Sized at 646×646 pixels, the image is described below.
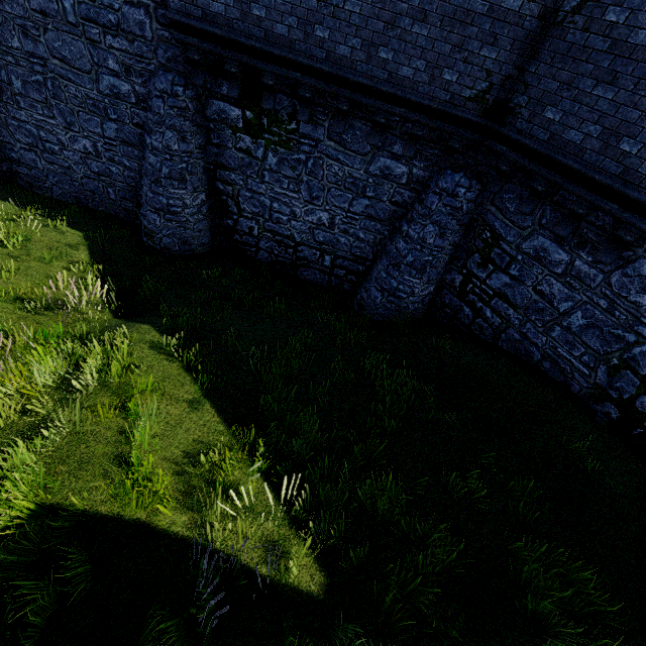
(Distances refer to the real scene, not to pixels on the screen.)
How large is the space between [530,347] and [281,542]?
7.67 meters

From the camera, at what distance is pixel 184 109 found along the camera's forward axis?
9.05 m

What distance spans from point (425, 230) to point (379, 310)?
276 centimetres

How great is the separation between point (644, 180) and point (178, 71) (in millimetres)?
11080

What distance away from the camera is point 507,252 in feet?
27.8

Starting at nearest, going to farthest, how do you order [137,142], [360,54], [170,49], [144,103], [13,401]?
[13,401] → [360,54] → [170,49] → [144,103] → [137,142]

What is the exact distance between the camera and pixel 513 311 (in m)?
8.70

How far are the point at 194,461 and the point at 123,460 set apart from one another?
39.4 inches

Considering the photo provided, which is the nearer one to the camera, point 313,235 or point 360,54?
point 360,54

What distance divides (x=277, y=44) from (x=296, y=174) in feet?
10.1

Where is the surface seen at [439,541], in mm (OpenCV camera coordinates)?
(1792, 3359, 4965)

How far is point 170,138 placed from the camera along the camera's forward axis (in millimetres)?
9281

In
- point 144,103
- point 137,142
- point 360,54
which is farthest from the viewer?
point 137,142

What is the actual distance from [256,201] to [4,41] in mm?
8274

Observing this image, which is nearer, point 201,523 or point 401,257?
point 201,523

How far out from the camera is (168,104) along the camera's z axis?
8.90 m

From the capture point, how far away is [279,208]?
35.6ft

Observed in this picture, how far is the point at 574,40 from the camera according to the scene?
6066mm

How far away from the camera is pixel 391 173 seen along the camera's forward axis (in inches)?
365

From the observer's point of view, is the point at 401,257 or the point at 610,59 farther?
the point at 401,257

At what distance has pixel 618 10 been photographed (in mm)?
5523

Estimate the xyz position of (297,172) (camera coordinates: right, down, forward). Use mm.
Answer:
(-789, -4624, 9898)

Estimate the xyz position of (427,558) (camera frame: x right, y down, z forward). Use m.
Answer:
(1.60, 3.60, 4.94)
